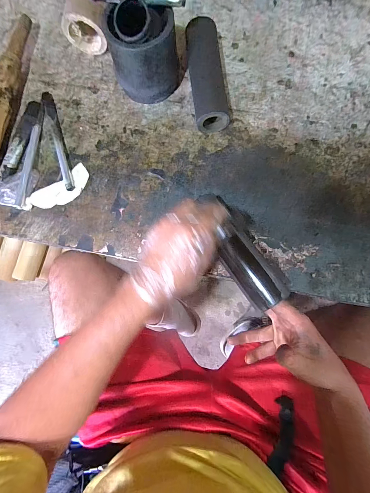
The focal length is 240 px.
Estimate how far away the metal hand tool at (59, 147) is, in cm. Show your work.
Opposite edges: (44, 92), (69, 191)
Actual size across the line of sight ≈ 17.2 cm
Apparent size = √((69 − 44)² + (191 − 92)²) = 102 px
Distance = focal length × actual size / apparent size = 240 × 17.2 / 102 = 40.5 cm
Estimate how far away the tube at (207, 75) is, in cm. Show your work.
Opposite edges: (198, 16), (215, 133)
Actual size across the line of sight ≈ 19.6 cm
Apparent size = √((215 − 198)² + (133 − 16)²) = 118 px
Distance = focal length × actual size / apparent size = 240 × 19.6 / 118 = 39.9 cm
